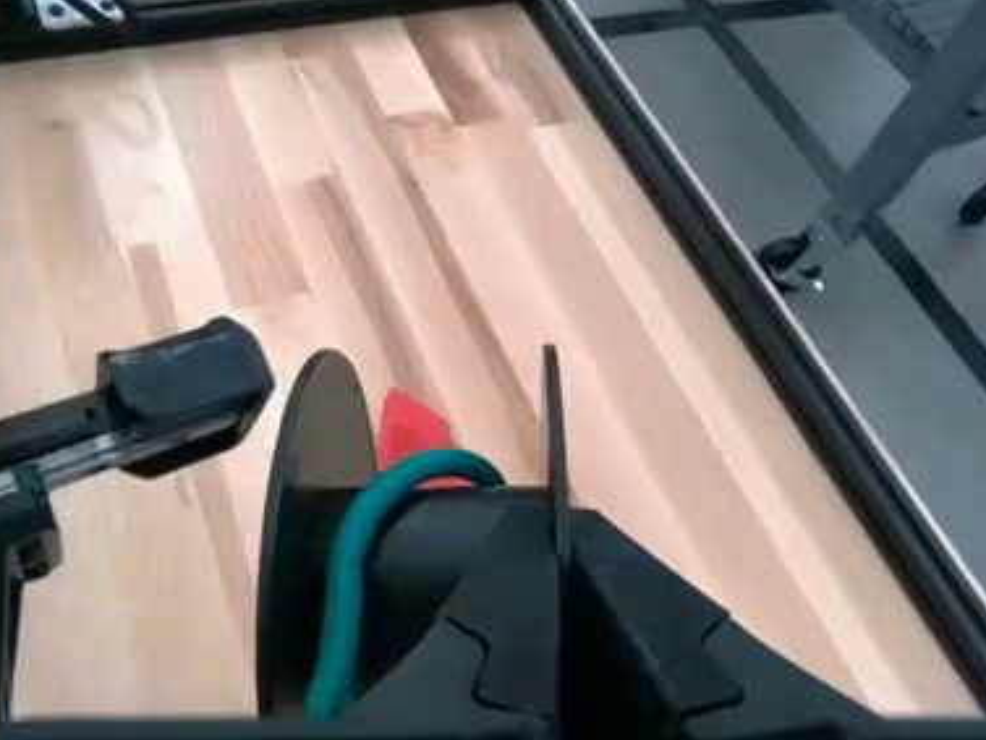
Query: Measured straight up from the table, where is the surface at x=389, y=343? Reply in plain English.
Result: It's 0 centimeters up.
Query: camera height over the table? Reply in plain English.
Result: The camera is at 38 centimeters.
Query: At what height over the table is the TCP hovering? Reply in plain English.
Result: The drop is 28 centimeters.
